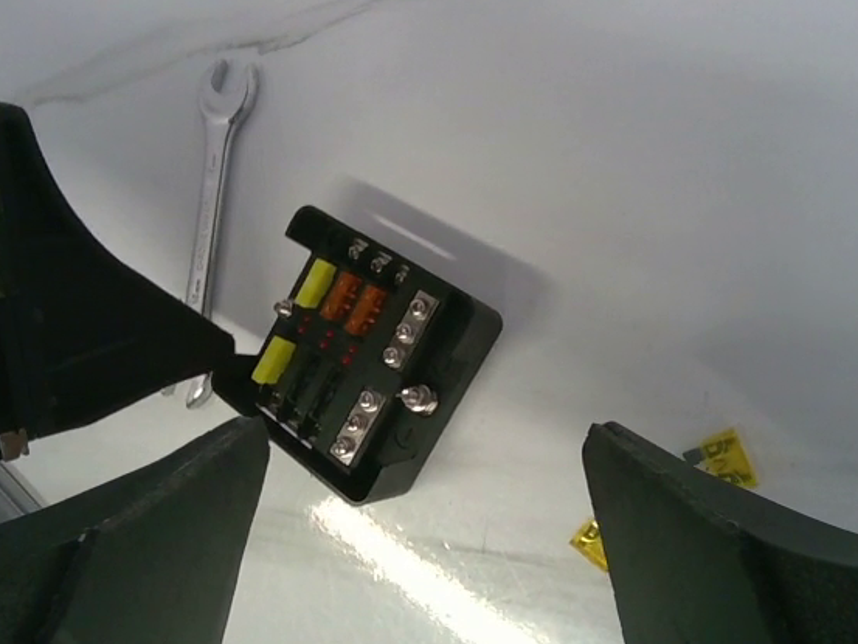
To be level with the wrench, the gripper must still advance 21 cm.
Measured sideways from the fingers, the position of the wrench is 10 cm to the left.
